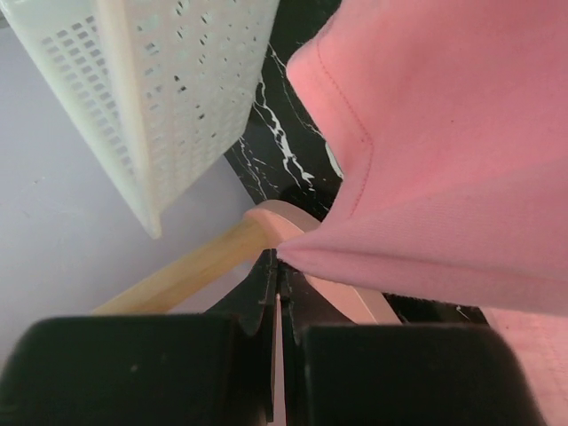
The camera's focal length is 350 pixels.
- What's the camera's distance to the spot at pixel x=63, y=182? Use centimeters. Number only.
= 33.1
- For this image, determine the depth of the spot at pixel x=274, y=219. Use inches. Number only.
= 10.2
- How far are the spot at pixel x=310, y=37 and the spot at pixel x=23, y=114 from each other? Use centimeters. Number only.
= 30.7
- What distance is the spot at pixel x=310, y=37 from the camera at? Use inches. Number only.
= 7.1
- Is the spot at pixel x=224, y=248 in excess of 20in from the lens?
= no
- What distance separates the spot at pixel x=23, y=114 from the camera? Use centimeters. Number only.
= 33.1
